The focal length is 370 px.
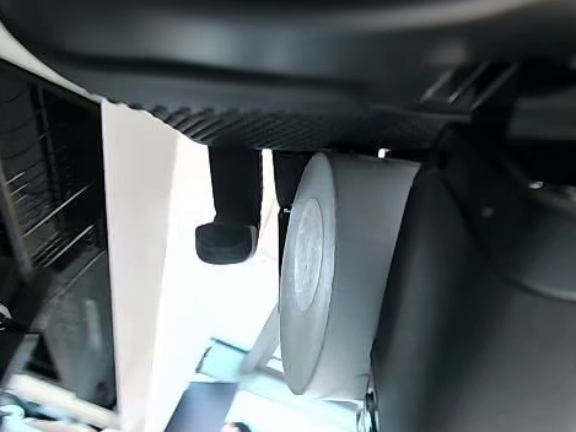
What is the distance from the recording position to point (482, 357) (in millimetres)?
44

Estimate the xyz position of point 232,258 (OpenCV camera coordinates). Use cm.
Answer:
(-1.9, 1.5, 12.6)

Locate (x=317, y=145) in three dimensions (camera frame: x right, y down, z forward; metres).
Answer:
(0.009, -0.019, 0.103)

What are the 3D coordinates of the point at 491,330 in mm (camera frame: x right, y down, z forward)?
(25, 14, 42)

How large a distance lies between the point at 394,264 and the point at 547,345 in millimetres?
27

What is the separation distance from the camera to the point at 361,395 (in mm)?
78

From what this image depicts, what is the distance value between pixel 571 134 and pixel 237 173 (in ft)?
0.329

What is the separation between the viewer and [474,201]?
0.044m

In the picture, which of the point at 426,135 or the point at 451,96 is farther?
the point at 426,135

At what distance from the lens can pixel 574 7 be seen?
0.129 feet

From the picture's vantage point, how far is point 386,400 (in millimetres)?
62

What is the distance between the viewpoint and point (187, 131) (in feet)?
0.310

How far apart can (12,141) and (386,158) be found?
0.275 metres

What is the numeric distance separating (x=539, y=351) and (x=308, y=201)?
0.063 m

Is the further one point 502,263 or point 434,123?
point 434,123

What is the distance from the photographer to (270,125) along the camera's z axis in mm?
88

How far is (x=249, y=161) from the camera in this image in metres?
0.129

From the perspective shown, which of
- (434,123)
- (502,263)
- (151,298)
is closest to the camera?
(502,263)

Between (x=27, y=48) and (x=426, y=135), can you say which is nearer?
(x=27, y=48)

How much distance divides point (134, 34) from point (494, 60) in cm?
4.4

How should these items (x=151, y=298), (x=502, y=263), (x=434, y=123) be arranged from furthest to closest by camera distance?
(x=151, y=298) > (x=434, y=123) > (x=502, y=263)

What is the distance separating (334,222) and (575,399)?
0.159ft

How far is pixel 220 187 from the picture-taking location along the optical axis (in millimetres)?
132
